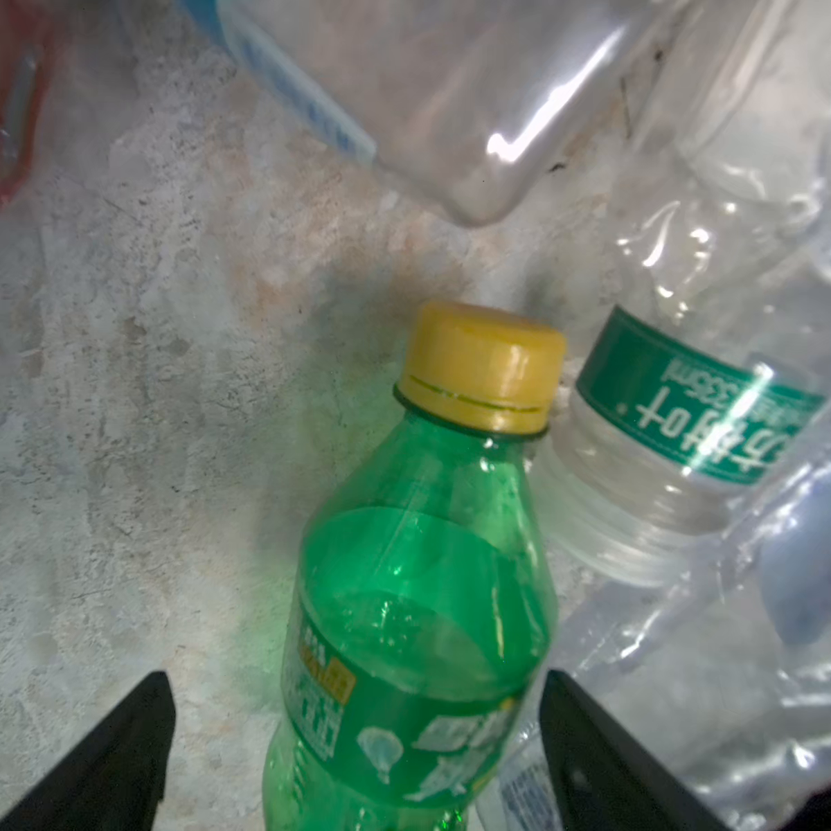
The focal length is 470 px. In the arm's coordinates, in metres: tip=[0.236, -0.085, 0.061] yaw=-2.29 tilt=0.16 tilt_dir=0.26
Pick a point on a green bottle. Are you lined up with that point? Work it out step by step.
Green bottle: pixel (417, 611)
Spot straight below the gripper: (350, 698)
Error right in the picture: about 0.012 m
Error up in the picture: about 0.018 m
Picture right, in the arm's axes = (cos(yaw), sin(yaw)) = (cos(-2.29), sin(-2.29)) = (-0.659, -0.752)
Picture up, in the arm's axes = (-sin(yaw), cos(yaw)) = (0.752, -0.659)
Move = error right * picture right + error up * picture up = 0.012 * (-0.659, -0.752) + 0.018 * (0.752, -0.659) = (0.006, -0.021) m
New position = tip + move = (0.236, -0.085) + (0.006, -0.021) = (0.242, -0.106) m
Length of the move = sqrt(0.006^2 + (-0.021)^2) = 0.022 m
Lined up (within 0.02 m)? 0.022 >= 0.02, so no
